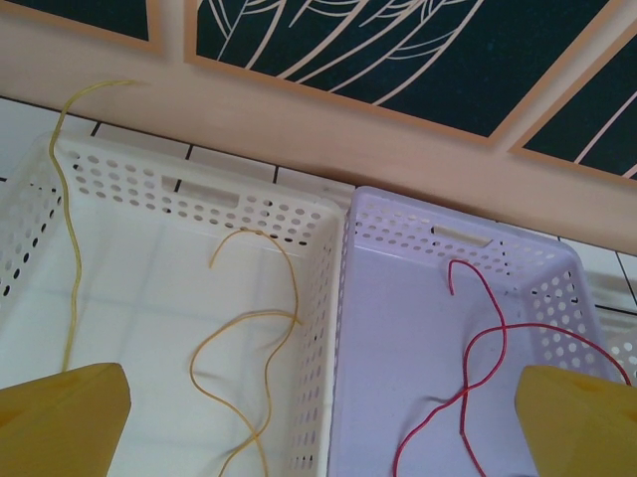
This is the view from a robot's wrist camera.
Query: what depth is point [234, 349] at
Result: About 34.1 cm
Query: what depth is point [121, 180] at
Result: About 34.2 cm
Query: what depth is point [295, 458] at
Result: About 29.3 cm
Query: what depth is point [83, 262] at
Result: About 34.2 cm
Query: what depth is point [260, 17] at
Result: About 32.6 cm
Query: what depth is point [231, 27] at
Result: About 33.5 cm
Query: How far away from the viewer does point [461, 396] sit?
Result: About 37.6 cm
